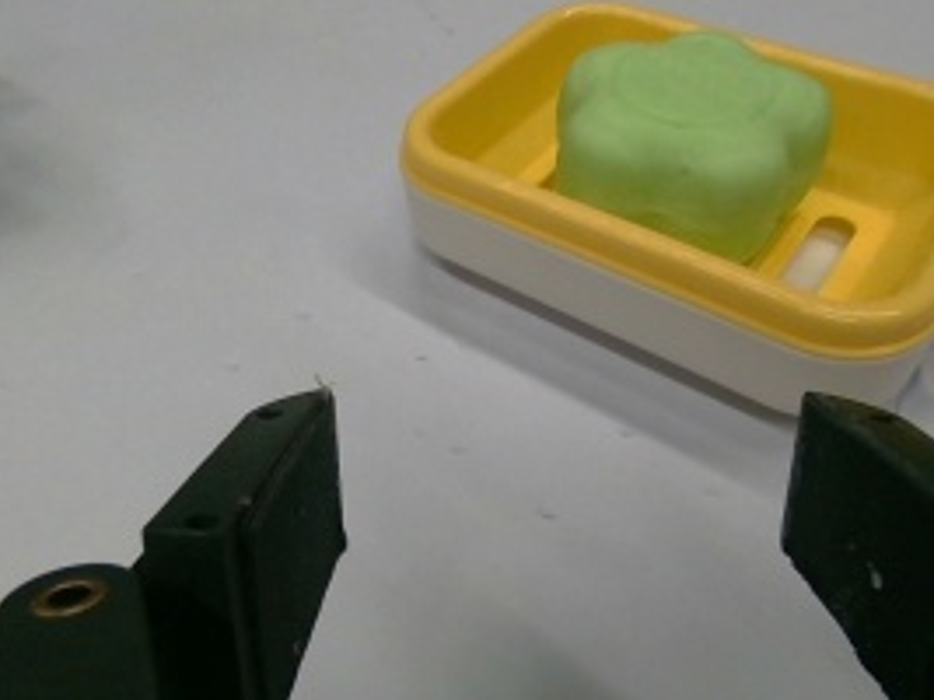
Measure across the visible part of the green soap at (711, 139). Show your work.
Physical span ≈ 6.1 cm
Endpoints: (568, 84), (813, 179)
Span in the image = √((813 − 568)² + (179 − 84)²) = 263 px
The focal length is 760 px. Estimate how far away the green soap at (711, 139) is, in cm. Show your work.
Distance from the camera = focal length × physical span / span in the image = 760 × 6.1 / 263 = 17.6 cm
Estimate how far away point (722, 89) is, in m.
0.17
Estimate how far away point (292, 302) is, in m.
0.20
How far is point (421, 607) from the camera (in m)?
0.15
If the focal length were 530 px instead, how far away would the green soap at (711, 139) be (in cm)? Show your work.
Distance from the camera = focal length × physical span / span in the image = 530 × 6.1 / 263 = 12.3 cm
